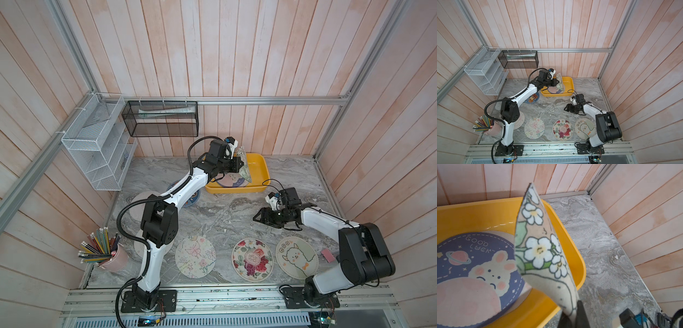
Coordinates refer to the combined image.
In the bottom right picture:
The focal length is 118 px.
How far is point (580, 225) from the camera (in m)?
0.46
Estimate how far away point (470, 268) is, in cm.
23.3
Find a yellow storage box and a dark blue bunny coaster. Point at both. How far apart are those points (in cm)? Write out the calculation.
Yellow storage box: at (463, 217), depth: about 23.2 cm
Dark blue bunny coaster: at (463, 277), depth: about 22.3 cm
Offset across the image: about 10.8 cm
Depth offset = 23.2 - 22.3 = 0.9 cm
Straight-line distance = sqrt(offset across the image^2 + depth offset^2) = sqrt(10.8^2 + 0.9^2) = 10.8 cm
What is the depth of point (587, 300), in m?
0.34
